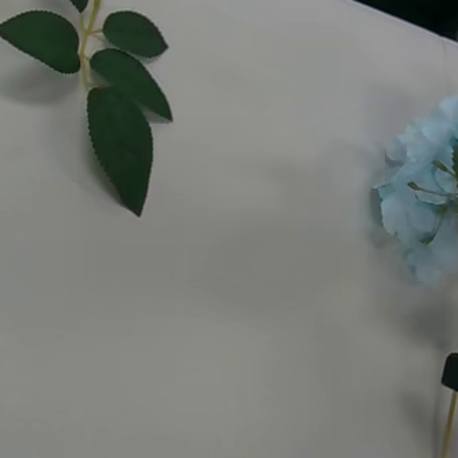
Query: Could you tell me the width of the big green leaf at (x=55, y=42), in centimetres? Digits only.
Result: 4.1
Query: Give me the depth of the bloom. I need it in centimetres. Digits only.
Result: 41.3
